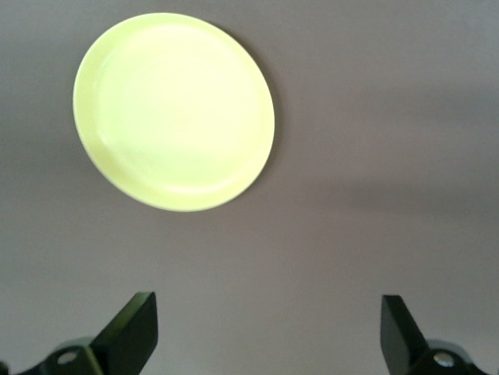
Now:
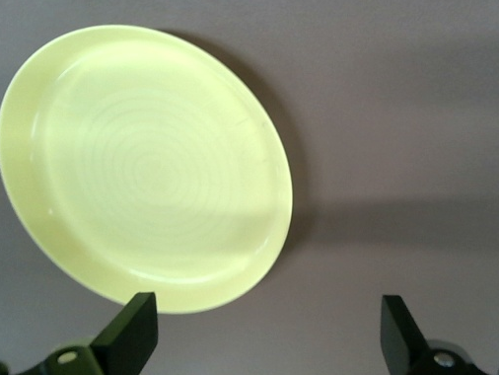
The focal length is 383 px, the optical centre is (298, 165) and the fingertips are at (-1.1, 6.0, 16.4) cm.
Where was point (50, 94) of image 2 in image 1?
[118, 50]
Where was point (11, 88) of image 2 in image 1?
[95, 43]
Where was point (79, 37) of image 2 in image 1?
[153, 17]
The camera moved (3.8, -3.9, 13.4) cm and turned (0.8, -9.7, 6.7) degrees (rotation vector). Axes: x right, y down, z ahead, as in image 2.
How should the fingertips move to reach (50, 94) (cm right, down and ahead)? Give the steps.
Same point in image 1: (118, 50)
Lens distortion: small
With the camera's turn undone = (118, 50) rotated by (-0.8, 9.7, -6.7) degrees = (182, 80)
Parallax in x = 182 - 50 = 132 px
Pixels from centre = 182 - 298 = -116 px
Depth = (focal length × move right - pixels from centre × move ahead) / parallax = (383 × 3.8 - (-116) × 13.4) / 132 = (1455.4 - (-1554.4)) / 132 = 3009.8 / 132 = 22.8 cm
Right of the camera ≈ -14.9 cm
Down from the camera ≈ -4.3 cm
Offset = (right, down, depth) - fingertips = (-14.9, -4.3, 22.8) - (-1.1, 6.0, 16.4) = (-13.8, -10.3, 6.4) cm
Between the fingers? no
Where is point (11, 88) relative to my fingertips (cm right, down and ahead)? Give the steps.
Same point in image 1: (95, 43)
Lens distortion: small
With the camera's turn undone = (95, 43) rotated by (-0.8, 9.7, -6.7) degrees = (161, 76)
Parallax in x = 161 - 11 = 150 px
Pixels from centre = 161 - 298 = -137 px
Depth = (focal length × move right - pixels from centre × move ahead) / parallax = (383 × 3.8 - (-137) × 13.4) / 150 = (1455.4 - (-1835.8)) / 150 = 3291.2 / 150 = 21.9 cm
Right of the camera ≈ -16.6 cm
Down from the camera ≈ -4.5 cm
Offset = (right, down, depth) - fingertips = (-16.6, -4.5, 21.9) - (-1.1, 6.0, 16.4) = (-15.5, -10.5, 5.5) cm
Between the fingers? no
